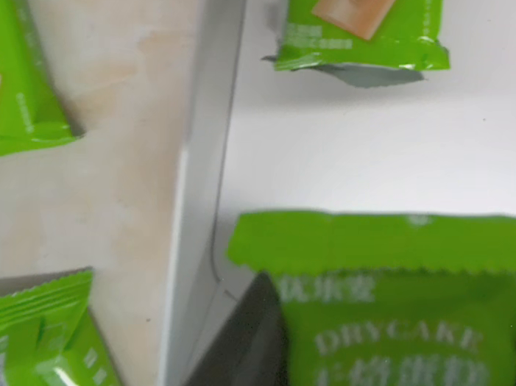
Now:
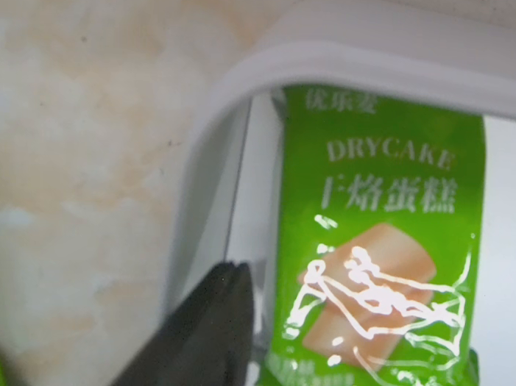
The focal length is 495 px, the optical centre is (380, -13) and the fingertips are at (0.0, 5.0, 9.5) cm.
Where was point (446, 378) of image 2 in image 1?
[422, 46]
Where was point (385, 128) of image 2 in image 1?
out of view
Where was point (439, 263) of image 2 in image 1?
out of view
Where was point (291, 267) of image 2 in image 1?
out of view
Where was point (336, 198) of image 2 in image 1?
out of view
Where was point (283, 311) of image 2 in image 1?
out of view
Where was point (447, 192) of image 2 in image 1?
out of view
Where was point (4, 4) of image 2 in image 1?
out of view
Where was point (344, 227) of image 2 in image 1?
out of view
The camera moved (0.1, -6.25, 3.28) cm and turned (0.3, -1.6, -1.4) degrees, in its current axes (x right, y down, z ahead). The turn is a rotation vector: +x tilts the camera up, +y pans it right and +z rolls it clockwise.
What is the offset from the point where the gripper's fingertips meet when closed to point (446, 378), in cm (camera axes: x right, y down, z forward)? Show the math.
In image 1: (422, 46)
Lens distortion: small
Without the rotation = (422, 46) rotated by (-0.3, 1.6, 1.4) degrees = (434, 50)
Shift in y = 50 - 378 = -328 px
Pixels from centre = 50 - (-13) = 63 px
Depth = (focal length · move down - pixels from centre · move ahead) / shift = (495 · (-6.25) - 63 · 3.28) / (-328) = (-3093.75 - 206.64) / (-328) = -3300.39 / (-328) = 10.1 cm
Right of the camera ≈ 1.3 cm
Down from the camera ≈ 7.5 cm
From the fingertips = (right, down, depth) - fingertips = (1.3, 7.5, 10.1) - (0.0, 5.0, 9.5) = (1.3, 2.5, 0.6) cm
Would closing now pinch that exact spot? no
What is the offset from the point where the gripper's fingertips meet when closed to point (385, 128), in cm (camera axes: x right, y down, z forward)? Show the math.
In image 1: out of view, so can't triangulate
Estimated depth ≈ 10.1 cm
Right of the camera ≈ 0.1 cm
Down from the camera ≈ 2.7 cm
From the fingertips = (right, down, depth) - fingertips = (0.1, 2.7, 10.1) - (0.0, 5.0, 9.5) = (0.1, -2.3, 0.6) cm
Would closing now pinch that exact spot? no
